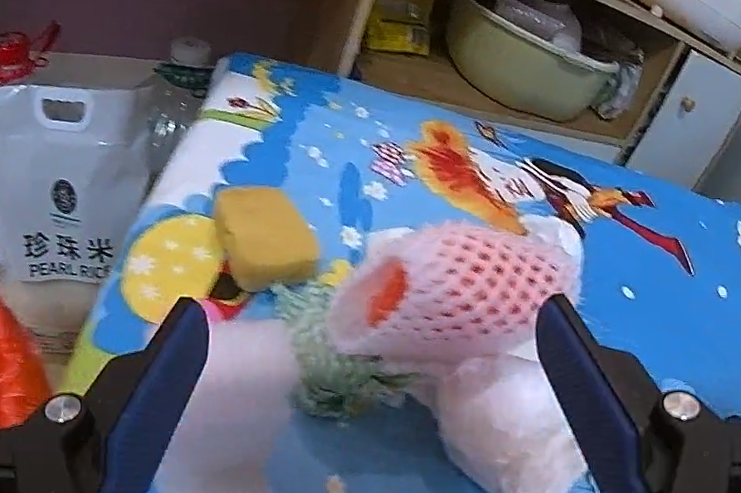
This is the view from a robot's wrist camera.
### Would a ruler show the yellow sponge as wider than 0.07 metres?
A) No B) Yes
A

